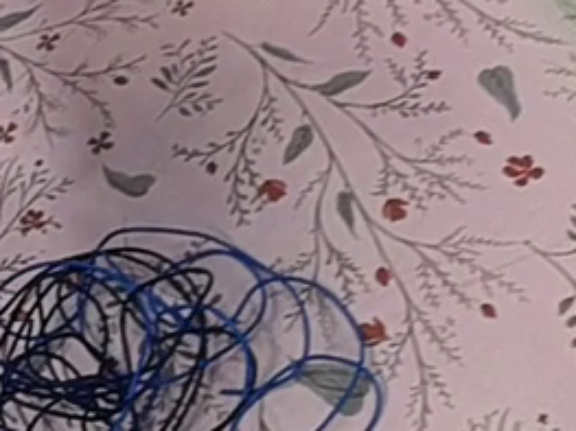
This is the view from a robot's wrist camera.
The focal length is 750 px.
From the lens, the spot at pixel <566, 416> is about 261 mm away.
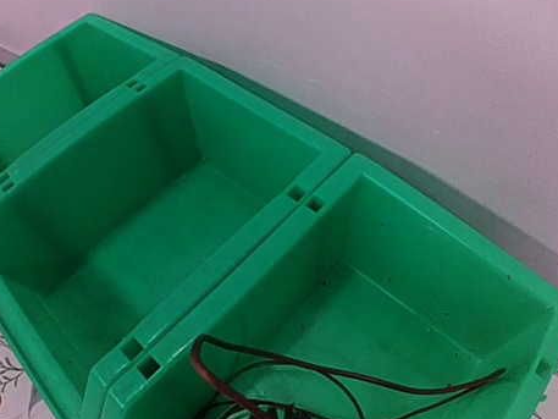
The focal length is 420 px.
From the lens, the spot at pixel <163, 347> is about 133 mm away.
